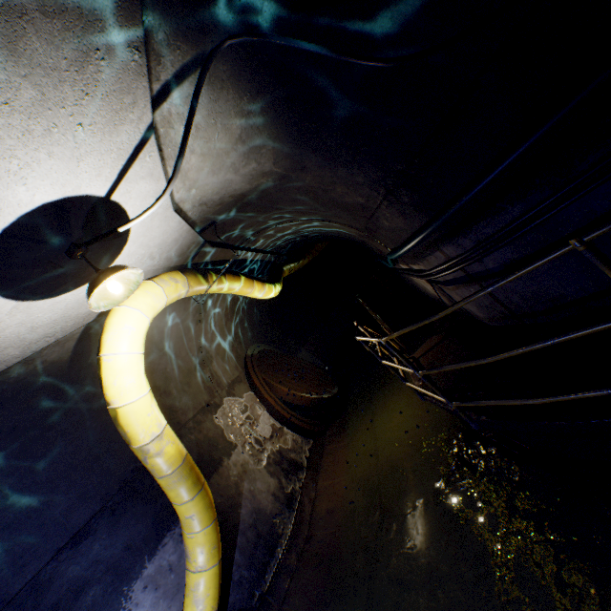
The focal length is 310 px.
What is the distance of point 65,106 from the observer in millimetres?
1714

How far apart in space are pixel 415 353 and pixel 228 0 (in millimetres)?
5403

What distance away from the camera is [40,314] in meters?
2.78

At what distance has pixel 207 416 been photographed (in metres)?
5.68

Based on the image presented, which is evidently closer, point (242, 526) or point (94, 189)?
point (94, 189)

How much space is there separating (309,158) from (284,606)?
5794 mm

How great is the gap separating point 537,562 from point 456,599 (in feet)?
2.89

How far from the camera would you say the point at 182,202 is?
11.1 ft

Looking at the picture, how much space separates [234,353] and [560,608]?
665cm

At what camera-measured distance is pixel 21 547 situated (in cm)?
352

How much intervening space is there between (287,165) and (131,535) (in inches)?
200

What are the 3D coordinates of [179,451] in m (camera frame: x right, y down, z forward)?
(-1.46, 1.69, 3.55)

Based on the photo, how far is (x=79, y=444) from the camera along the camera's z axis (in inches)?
155

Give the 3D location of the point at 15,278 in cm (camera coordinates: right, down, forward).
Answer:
(-217, -20, 229)

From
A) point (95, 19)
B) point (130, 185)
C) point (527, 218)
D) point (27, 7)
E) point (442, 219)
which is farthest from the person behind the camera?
point (442, 219)

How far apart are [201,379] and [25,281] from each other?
13.3ft

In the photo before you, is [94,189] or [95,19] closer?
[95,19]

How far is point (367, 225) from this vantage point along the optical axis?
4367mm

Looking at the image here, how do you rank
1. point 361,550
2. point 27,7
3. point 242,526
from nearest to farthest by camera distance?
1. point 27,7
2. point 361,550
3. point 242,526

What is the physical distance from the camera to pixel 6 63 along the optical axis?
140cm

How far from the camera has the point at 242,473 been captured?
5348 millimetres

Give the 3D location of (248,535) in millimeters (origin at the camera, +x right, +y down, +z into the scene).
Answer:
(-880, 3558, 4734)

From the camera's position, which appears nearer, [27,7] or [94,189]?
[27,7]
